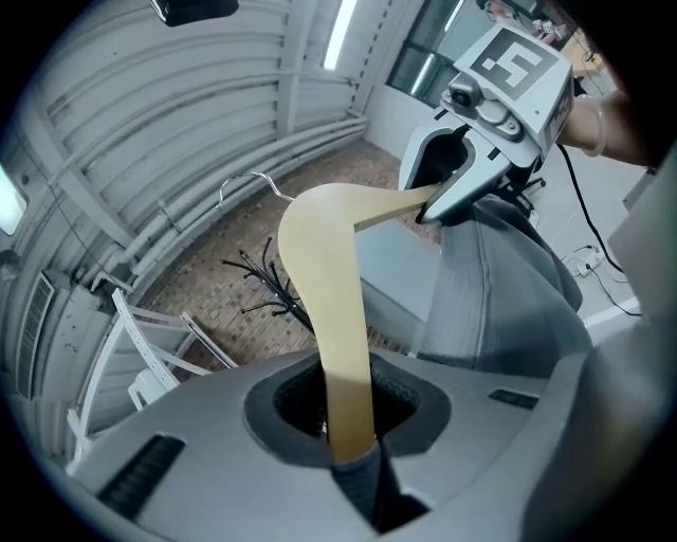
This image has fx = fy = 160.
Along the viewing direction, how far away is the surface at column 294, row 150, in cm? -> 155.7 cm
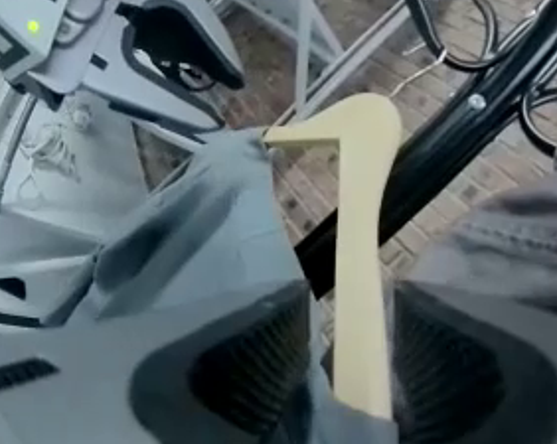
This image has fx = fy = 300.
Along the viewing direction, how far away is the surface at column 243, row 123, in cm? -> 103.5 cm
